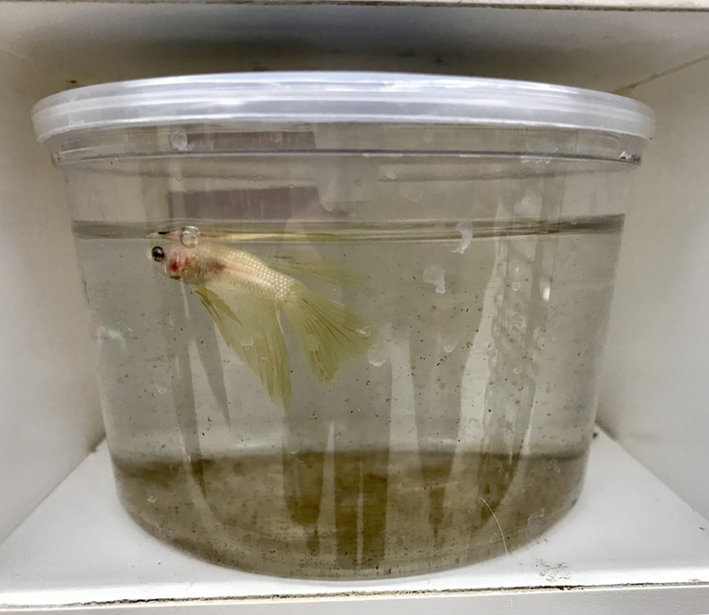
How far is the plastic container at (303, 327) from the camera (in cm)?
13.0
